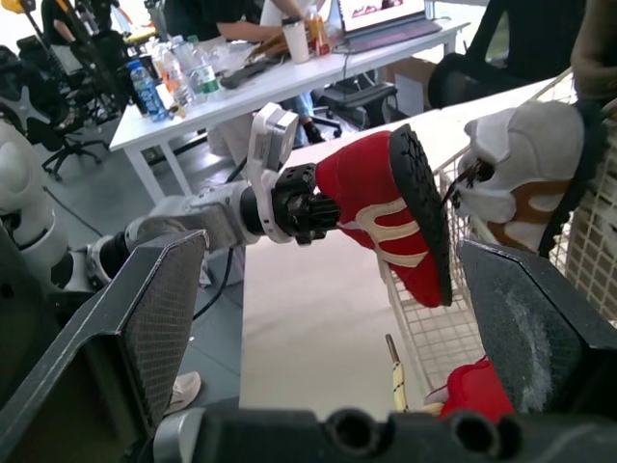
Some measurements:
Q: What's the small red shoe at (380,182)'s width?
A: 2.5 inches
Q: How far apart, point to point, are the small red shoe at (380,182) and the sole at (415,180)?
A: 0.8 inches
